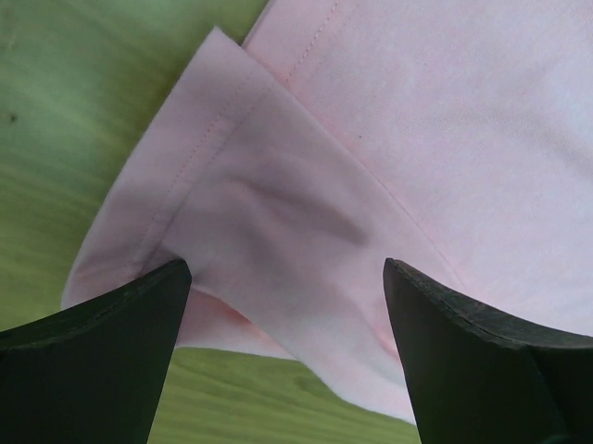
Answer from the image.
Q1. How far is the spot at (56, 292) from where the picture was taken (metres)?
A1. approx. 0.143 m

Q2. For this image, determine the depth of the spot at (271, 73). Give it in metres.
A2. approx. 0.121 m

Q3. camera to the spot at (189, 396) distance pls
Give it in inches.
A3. approx. 7.3 in

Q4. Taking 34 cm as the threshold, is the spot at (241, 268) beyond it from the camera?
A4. no

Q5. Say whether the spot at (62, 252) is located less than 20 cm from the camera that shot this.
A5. yes

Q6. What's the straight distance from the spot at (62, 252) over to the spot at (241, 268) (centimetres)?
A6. approx. 6.8 cm

